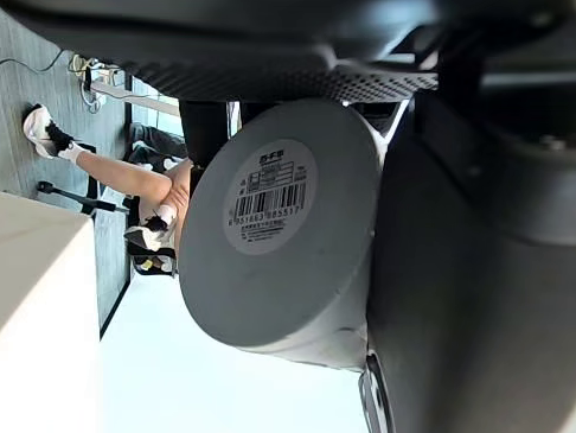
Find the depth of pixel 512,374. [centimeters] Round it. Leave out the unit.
5
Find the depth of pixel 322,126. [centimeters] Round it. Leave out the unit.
9
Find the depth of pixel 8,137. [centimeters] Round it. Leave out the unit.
129
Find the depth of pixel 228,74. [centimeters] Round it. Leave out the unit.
8
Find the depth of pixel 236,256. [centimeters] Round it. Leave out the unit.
9
